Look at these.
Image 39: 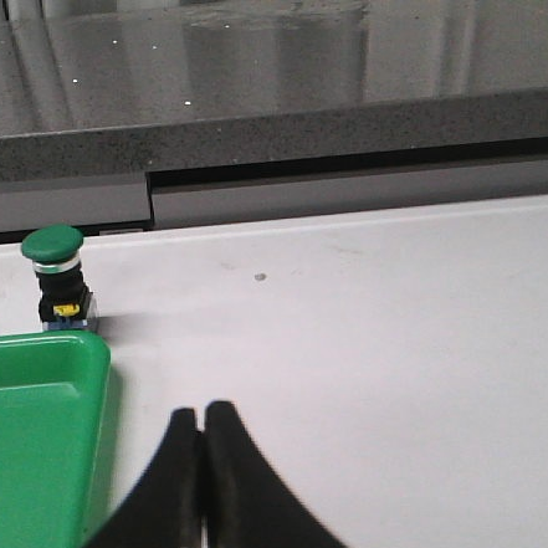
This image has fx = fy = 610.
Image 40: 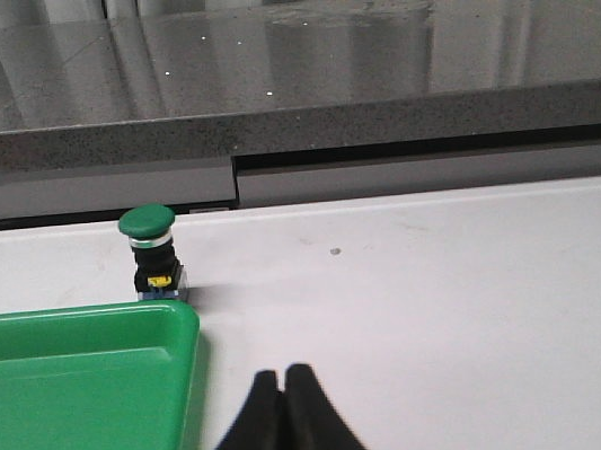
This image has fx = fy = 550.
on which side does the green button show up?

left

